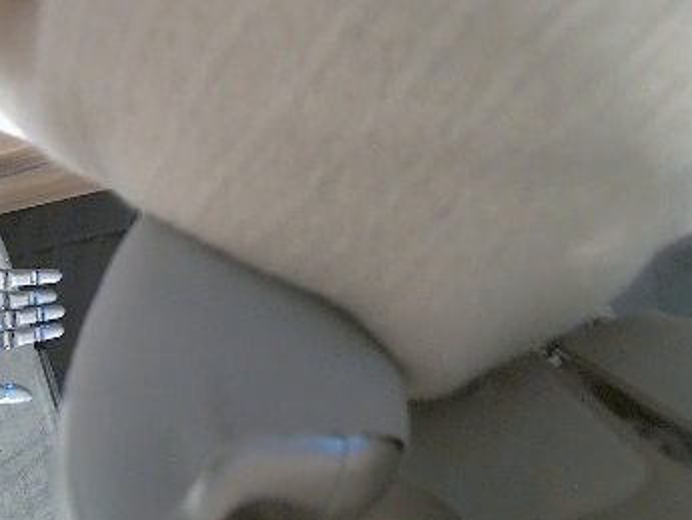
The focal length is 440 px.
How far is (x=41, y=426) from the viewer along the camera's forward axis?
1.054 metres

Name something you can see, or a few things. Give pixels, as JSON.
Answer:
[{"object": "scarf", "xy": [434, 107]}]

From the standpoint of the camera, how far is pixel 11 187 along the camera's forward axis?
622mm

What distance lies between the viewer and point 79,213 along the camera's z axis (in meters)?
0.929

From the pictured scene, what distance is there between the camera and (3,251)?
100.5 centimetres
